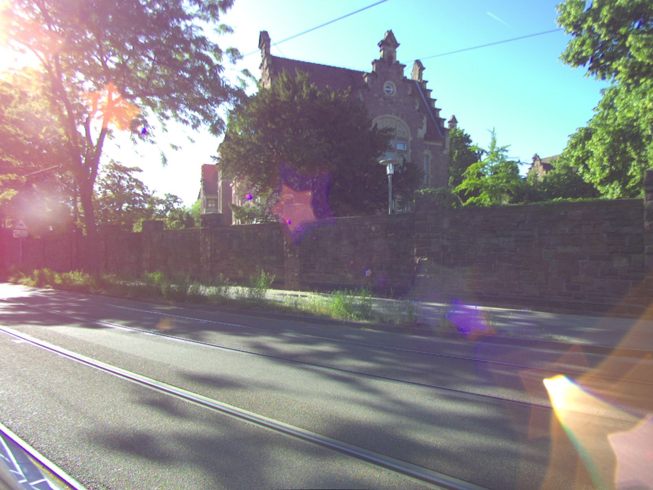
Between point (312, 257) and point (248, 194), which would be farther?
point (248, 194)

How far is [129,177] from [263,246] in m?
36.9

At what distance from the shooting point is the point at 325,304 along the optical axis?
29.8 feet

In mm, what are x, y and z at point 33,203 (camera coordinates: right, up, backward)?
(-26174, 3593, -36468)

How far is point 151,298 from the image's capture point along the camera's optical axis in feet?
41.1

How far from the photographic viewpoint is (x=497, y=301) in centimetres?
935

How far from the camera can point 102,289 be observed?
14877 millimetres

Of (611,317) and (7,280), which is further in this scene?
(7,280)

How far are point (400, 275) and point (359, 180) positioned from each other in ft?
36.8

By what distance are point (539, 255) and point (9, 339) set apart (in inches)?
409

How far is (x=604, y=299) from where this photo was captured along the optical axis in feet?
26.7

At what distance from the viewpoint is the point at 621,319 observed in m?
7.72

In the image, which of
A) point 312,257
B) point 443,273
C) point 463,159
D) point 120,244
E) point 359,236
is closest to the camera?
point 443,273

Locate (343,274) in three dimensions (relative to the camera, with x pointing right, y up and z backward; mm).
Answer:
(495, -858, -12194)

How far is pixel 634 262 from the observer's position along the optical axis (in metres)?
7.86

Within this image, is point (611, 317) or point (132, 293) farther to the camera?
point (132, 293)

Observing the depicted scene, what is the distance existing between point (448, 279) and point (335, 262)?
11.7 ft

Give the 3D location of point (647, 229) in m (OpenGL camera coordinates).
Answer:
(6.13, 0.28, -7.76)

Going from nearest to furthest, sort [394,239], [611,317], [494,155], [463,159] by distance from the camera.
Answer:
[611,317]
[394,239]
[494,155]
[463,159]

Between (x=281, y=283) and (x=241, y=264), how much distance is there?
2244 millimetres

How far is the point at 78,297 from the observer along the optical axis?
46.5 ft

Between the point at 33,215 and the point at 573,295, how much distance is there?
42.5 meters

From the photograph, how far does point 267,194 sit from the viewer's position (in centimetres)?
2055
